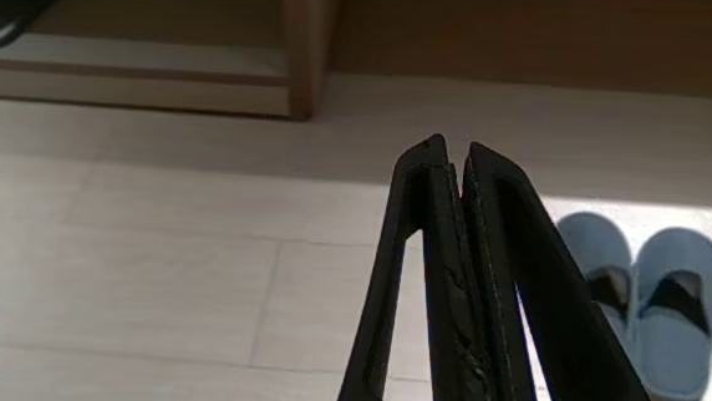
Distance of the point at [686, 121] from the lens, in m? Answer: 1.216m
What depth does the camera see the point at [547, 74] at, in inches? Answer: 51.3in
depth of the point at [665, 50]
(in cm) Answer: 135.9cm
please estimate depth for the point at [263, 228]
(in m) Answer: 1.058m
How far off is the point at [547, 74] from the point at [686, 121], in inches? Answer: 9.1in
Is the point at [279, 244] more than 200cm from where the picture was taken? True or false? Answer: false
